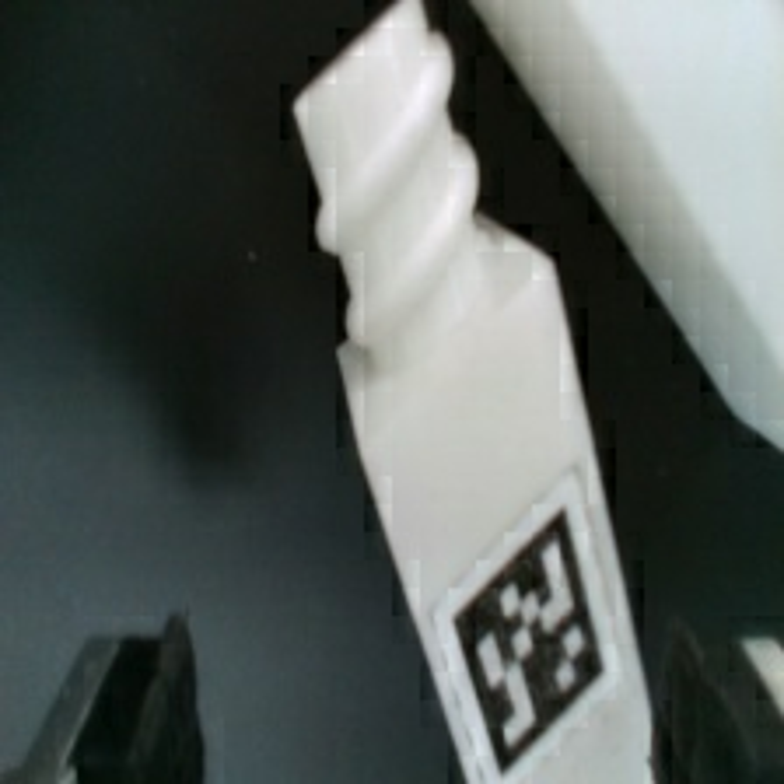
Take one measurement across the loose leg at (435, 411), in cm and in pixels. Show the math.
Real size ≈ 3.4 cm
Edge pixels: (356, 429), (578, 380)
Size in pixels = √((578 − 356)² + (429 − 380)²) = 227 px
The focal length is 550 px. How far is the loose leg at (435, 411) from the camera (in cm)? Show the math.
Distance = focal length × real size ÷ size in pixels = 550 × 3.4 ÷ 227 = 8.2 cm
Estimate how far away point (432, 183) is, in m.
0.081
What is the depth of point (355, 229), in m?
0.081
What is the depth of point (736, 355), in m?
0.102
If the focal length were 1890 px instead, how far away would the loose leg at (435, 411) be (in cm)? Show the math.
Distance = focal length × real size ÷ size in pixels = 1890 × 3.4 ÷ 227 = 28.3 cm
